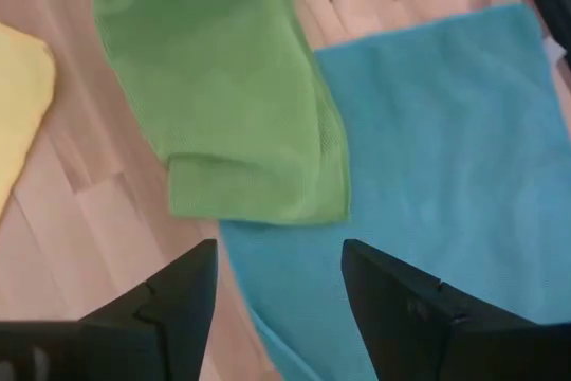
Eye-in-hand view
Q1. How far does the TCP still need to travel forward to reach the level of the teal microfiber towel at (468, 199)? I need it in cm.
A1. For the fingertips to be even with the teal microfiber towel at (468, 199), the arm must advance 15.4 cm.

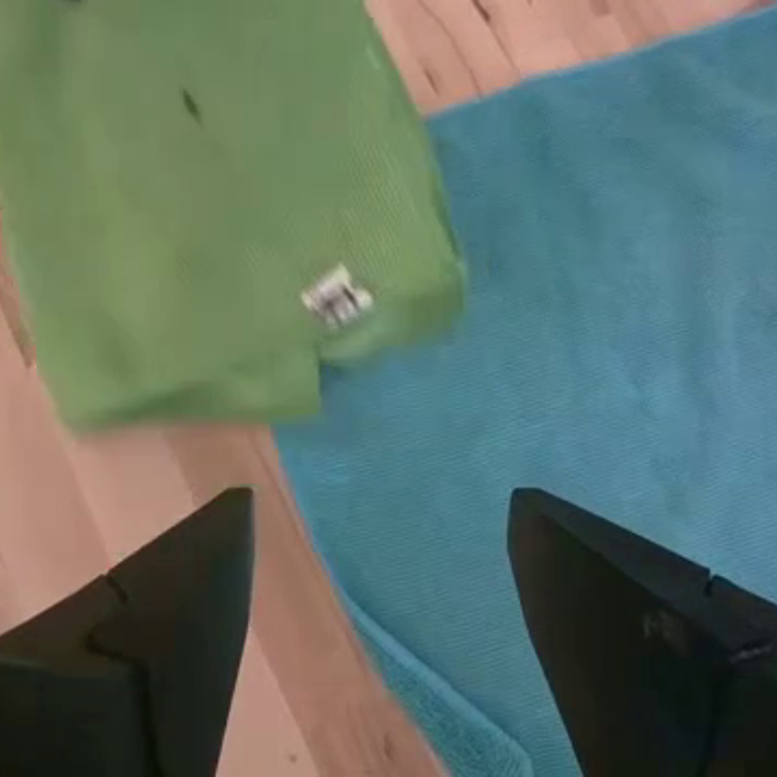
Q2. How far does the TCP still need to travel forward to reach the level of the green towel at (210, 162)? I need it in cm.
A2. For the fingertips to be even with the green towel at (210, 162), the arm must advance 16.7 cm.

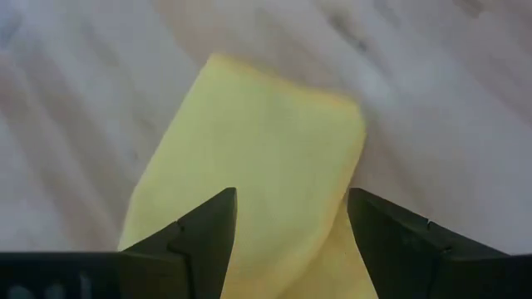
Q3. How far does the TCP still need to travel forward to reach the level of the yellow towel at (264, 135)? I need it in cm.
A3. For the fingertips to be even with the yellow towel at (264, 135), the arm must advance 5.3 cm.

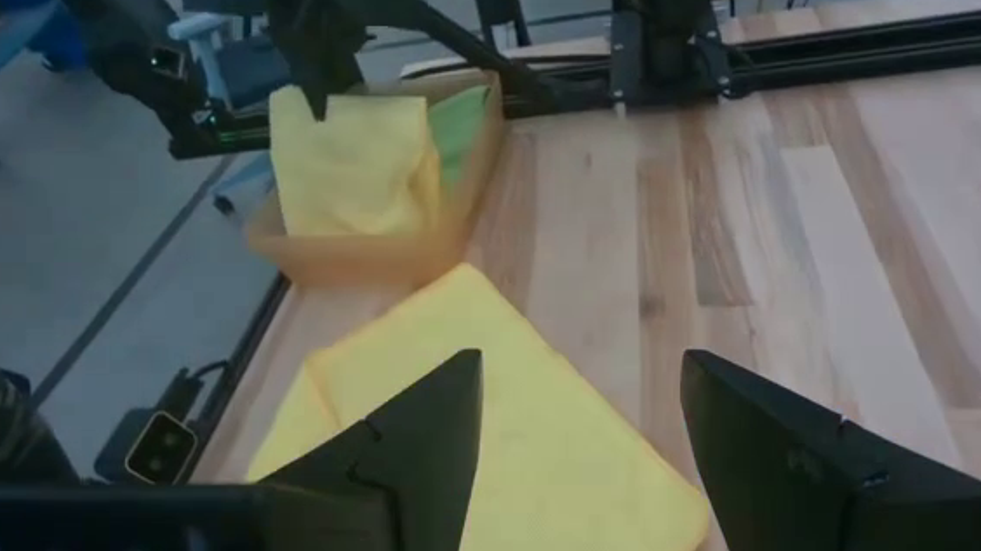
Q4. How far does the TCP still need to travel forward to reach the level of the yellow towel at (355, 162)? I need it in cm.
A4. For the fingertips to be even with the yellow towel at (355, 162), the arm must advance 36.7 cm.

